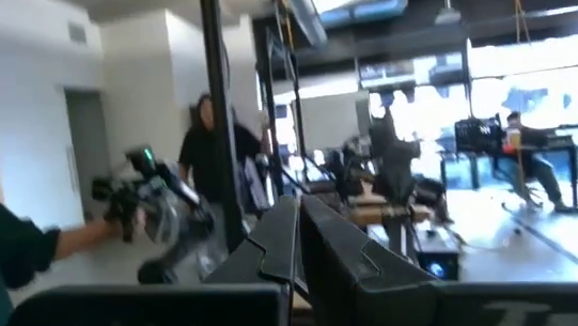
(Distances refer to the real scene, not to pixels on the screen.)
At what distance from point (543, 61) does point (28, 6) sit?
191.51 inches

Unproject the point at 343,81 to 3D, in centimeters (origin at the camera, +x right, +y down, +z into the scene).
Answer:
(60.7, -91.5, 393.7)

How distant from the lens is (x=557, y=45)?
353.1 centimetres

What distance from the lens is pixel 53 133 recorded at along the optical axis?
3081 mm

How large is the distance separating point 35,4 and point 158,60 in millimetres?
1124

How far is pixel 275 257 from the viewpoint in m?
0.068

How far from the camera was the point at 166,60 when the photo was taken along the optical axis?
3455mm

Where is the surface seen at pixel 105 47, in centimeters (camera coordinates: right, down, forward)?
(-197.6, -124.1, 358.7)

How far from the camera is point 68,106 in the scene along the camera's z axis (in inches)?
129.02

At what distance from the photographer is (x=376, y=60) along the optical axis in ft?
12.624

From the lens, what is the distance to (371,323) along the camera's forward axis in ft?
0.186

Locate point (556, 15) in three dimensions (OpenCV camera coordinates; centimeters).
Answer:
(257.3, -142.4, 345.1)

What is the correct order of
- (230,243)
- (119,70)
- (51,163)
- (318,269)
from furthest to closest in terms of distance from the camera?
(119,70) → (51,163) → (230,243) → (318,269)

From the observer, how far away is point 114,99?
11.899 ft

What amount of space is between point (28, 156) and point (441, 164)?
3973 mm

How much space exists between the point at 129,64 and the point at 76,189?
1.390m

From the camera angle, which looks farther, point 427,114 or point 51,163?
point 427,114

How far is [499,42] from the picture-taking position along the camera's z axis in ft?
11.758

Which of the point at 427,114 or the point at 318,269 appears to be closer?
the point at 318,269

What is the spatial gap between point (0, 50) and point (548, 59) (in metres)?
4.997

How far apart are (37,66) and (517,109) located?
4627 mm

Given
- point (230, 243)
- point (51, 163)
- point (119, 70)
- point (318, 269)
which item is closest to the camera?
point (318, 269)

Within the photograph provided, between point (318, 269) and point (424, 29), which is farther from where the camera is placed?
point (424, 29)
